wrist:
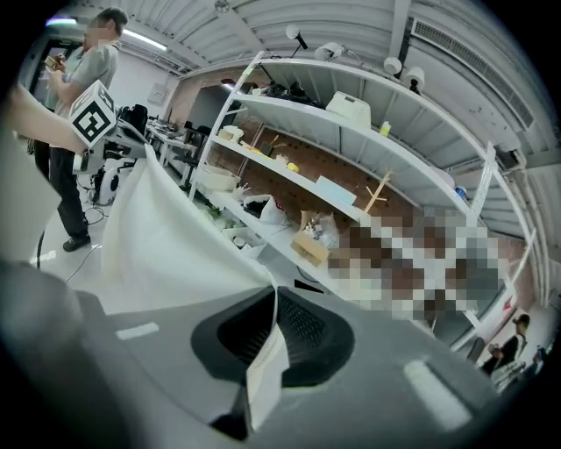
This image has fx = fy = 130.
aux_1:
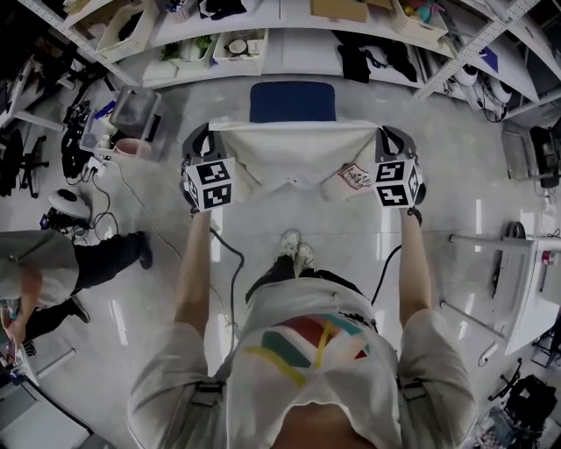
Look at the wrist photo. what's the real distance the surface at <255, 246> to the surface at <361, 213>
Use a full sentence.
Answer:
The Euclidean distance from the surface at <255, 246> to the surface at <361, 213> measures 35.3 inches.
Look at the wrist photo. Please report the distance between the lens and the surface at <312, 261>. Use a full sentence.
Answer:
The surface at <312, 261> is at a depth of 30.8 inches.
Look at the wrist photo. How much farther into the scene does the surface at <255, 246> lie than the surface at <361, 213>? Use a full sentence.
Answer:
Subtracting the depth of the surface at <361, 213> from that of the surface at <255, 246> gives 22.9 inches.
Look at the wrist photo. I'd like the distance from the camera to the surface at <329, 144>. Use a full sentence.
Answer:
The distance between the camera and the surface at <329, 144> comes out to 40.8 inches.
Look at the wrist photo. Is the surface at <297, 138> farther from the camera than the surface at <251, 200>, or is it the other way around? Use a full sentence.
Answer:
From the camera's viewpoint, the farther of the surface at <297, 138> and the surface at <251, 200> is the surface at <297, 138>.
